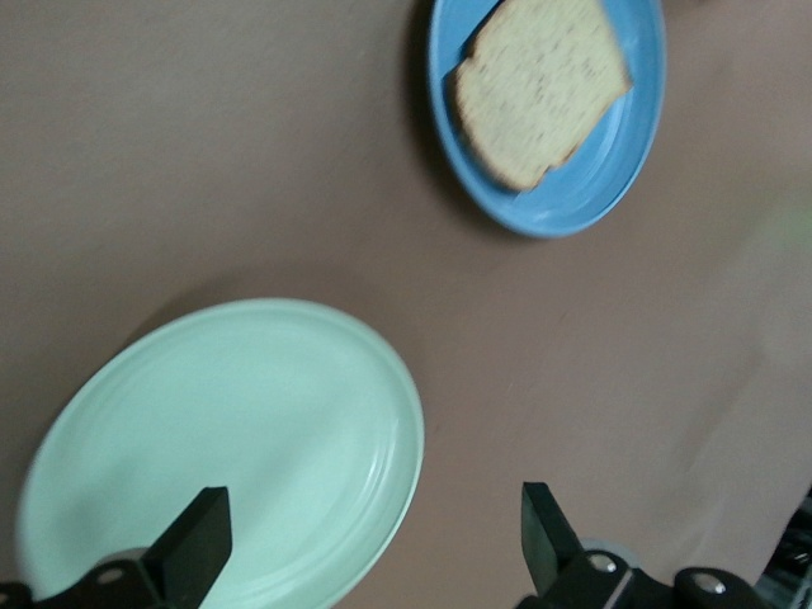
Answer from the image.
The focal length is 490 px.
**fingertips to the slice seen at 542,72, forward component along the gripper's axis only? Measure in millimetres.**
158 mm

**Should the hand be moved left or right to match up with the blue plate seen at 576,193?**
right

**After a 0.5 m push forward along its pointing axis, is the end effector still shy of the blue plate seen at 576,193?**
no

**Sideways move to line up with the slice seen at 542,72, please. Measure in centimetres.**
right: 9.2 cm

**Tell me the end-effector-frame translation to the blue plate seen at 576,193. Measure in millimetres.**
right: 129 mm, up: 129 mm, forward: 200 mm

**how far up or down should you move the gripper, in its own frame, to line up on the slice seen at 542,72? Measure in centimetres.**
up: 19.7 cm

